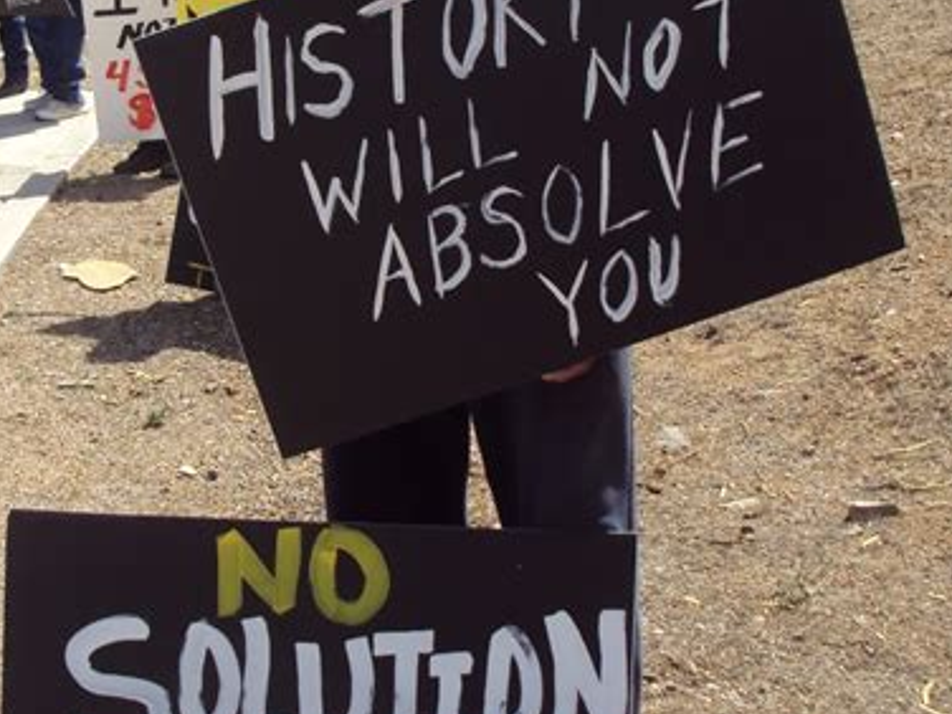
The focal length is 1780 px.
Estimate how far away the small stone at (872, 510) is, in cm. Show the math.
Edges: (845, 512), (900, 512)
Actual span ≈ 12.5 cm
Span in pixels = 900 - 845 = 55 px
Depth = focal length * actual span / span in pixels = 1780 * 12.5 / 55 = 404.5 cm
